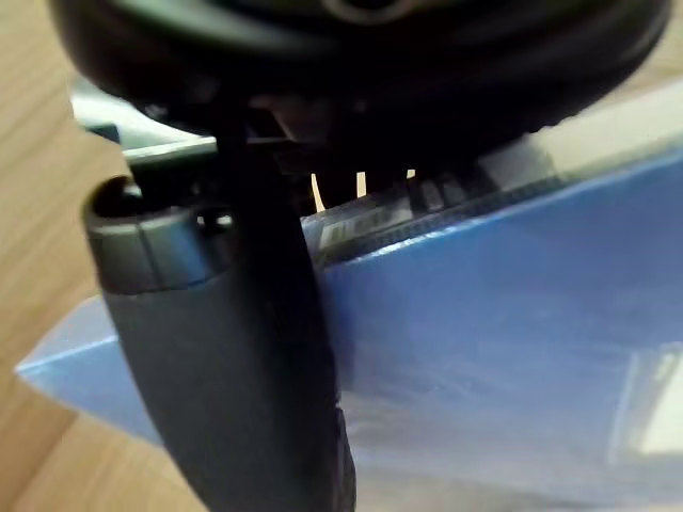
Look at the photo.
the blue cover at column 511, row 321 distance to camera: 0.074 m.
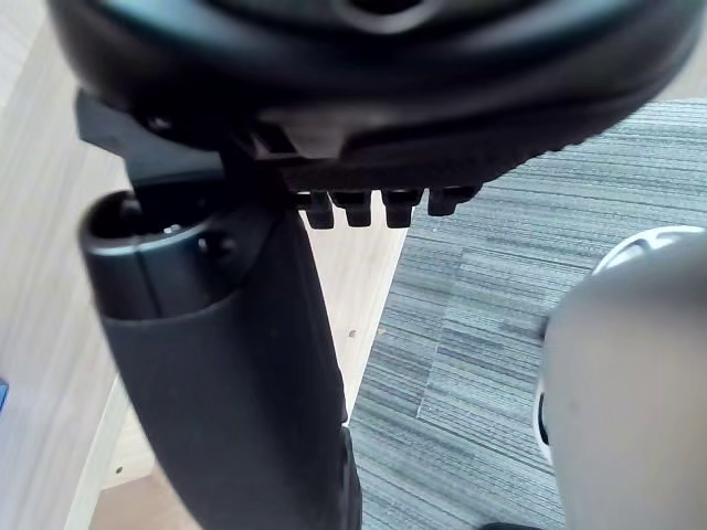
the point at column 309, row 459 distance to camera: 0.070 m.
